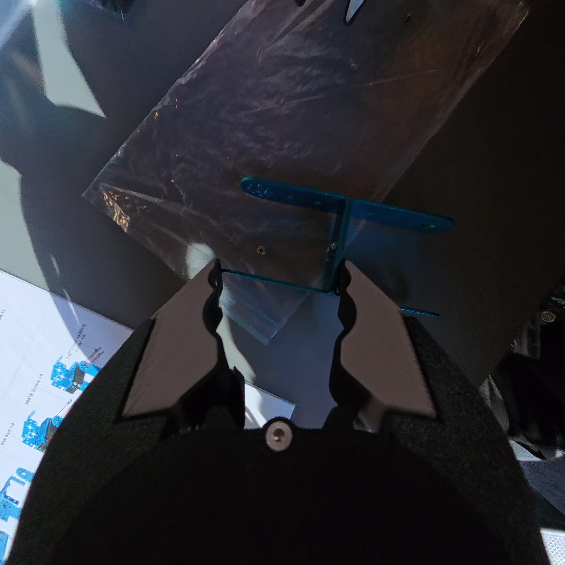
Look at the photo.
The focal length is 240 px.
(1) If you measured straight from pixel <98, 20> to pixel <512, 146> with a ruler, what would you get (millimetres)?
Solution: 321 mm.
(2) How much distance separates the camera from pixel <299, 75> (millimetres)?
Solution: 174 mm.
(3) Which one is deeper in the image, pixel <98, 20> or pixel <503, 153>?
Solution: Pixel <98, 20>.
